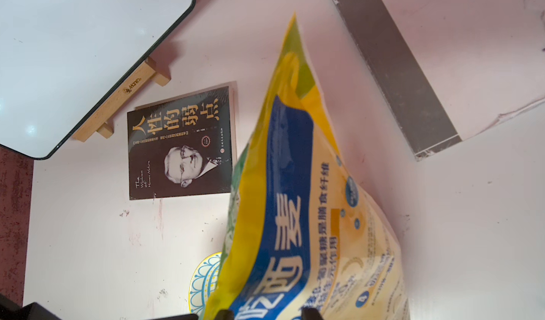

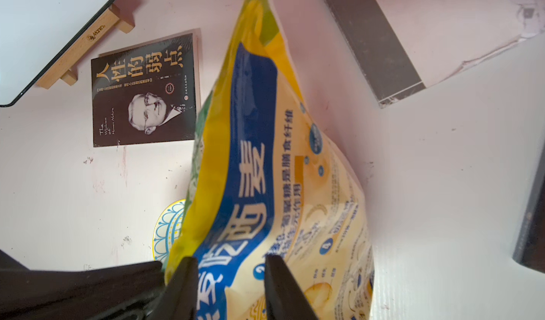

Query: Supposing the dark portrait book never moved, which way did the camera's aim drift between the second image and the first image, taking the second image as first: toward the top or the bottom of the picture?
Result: the top
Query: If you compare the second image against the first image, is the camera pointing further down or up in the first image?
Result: up
